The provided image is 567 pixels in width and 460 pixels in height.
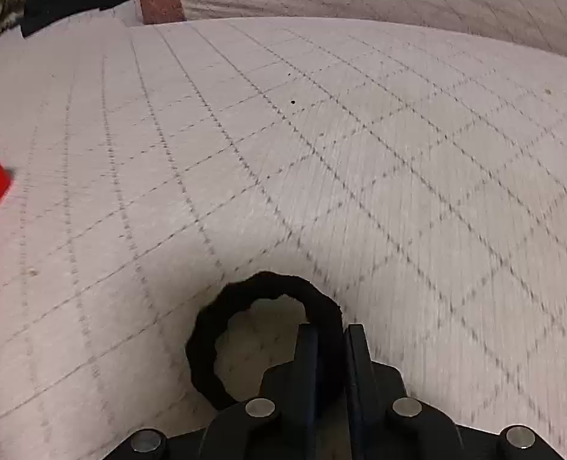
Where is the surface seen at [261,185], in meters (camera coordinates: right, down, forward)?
(-0.011, -0.022, 0.179)

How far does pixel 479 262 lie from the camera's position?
0.454 feet

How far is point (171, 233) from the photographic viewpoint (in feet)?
0.549

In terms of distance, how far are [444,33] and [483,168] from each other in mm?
198

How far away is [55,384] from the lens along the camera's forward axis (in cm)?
12.6

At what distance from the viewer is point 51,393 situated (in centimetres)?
12.3

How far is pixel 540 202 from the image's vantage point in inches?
5.98

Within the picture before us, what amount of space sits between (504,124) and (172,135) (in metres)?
0.204

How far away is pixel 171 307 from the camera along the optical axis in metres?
0.144

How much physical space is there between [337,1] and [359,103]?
0.212 m

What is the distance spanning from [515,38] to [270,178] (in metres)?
0.328

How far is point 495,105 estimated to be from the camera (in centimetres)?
20.3

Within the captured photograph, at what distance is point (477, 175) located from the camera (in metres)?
0.167

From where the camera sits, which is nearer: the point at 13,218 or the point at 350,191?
the point at 350,191

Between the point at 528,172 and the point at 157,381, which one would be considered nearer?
the point at 157,381

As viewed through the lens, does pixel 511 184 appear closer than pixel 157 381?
No

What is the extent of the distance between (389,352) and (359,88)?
0.170 m

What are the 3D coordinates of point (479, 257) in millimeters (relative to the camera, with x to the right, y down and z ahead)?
(82, 11, 140)

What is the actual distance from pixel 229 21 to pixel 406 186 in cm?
29.3

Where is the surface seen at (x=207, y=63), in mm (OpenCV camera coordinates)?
(-64, -135, 274)

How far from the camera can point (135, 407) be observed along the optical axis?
0.120 meters

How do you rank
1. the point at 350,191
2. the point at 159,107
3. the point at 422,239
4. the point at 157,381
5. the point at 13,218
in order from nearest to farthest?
1. the point at 157,381
2. the point at 422,239
3. the point at 350,191
4. the point at 13,218
5. the point at 159,107

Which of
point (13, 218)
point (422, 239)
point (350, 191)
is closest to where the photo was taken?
point (422, 239)
